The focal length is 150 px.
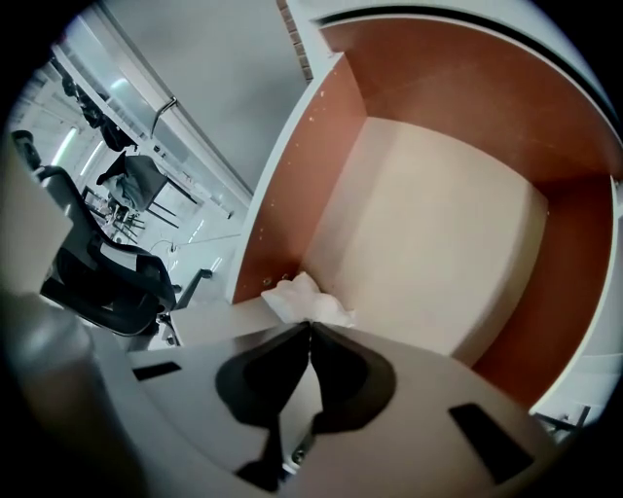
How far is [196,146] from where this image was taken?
0.281 m

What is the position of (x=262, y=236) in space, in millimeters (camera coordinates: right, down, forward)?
(-45, -12, 123)

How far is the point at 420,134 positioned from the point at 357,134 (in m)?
0.079

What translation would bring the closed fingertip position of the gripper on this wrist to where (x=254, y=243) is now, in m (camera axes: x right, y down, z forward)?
(-0.043, -0.059, 0.014)

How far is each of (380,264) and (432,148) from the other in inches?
6.02

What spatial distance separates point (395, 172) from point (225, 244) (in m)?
1.109

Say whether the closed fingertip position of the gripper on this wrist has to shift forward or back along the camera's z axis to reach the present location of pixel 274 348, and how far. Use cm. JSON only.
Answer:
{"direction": "back", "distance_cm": 3.7}

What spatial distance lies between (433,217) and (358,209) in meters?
0.082

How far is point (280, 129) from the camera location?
47.9 centimetres

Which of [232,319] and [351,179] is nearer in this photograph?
[232,319]

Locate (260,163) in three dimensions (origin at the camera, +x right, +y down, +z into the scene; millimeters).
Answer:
(-198, -324, 483)

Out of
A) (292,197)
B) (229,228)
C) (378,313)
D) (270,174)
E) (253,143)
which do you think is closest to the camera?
(270,174)

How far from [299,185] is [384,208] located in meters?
0.094

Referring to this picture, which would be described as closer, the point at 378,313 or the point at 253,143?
the point at 378,313

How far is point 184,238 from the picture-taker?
1290mm

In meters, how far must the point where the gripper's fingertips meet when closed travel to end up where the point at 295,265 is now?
0.088

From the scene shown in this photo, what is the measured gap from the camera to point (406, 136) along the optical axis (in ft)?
0.447

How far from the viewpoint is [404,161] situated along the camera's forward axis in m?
0.139

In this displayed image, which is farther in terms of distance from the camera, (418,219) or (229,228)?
(229,228)

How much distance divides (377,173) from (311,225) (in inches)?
3.91

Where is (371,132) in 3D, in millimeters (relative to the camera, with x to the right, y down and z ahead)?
(75, -154, 155)

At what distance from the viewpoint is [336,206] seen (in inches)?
6.85

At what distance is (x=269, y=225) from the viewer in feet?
0.404

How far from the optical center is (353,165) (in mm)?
165

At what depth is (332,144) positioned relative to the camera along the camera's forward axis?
5.31 inches

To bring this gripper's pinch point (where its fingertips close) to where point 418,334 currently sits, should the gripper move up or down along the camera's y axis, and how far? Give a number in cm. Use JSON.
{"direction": "down", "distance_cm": 3.9}

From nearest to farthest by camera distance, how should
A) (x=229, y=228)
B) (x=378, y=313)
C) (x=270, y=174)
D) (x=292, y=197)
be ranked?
(x=270, y=174)
(x=292, y=197)
(x=378, y=313)
(x=229, y=228)
